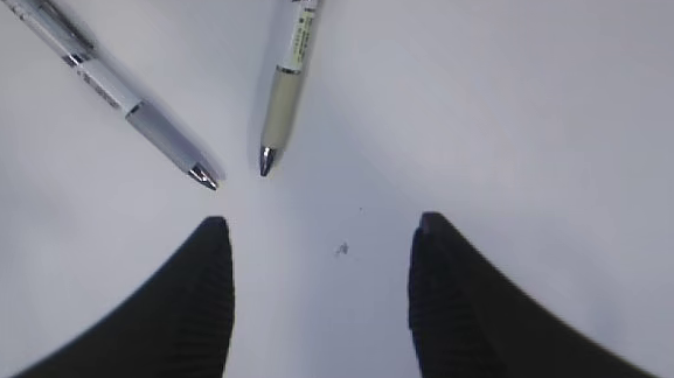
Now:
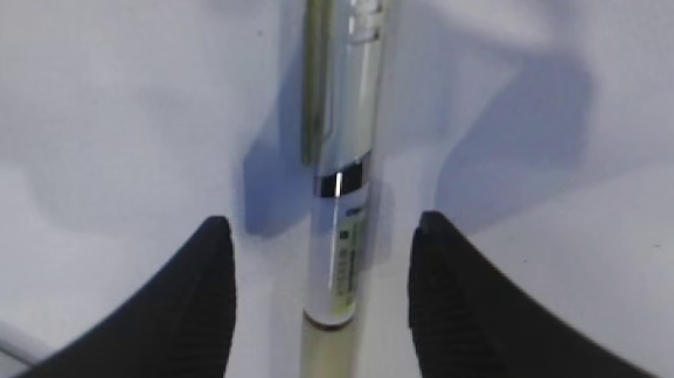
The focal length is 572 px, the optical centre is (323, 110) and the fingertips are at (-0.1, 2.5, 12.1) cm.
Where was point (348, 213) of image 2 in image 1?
[305, 10]
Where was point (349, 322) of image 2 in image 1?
[299, 72]
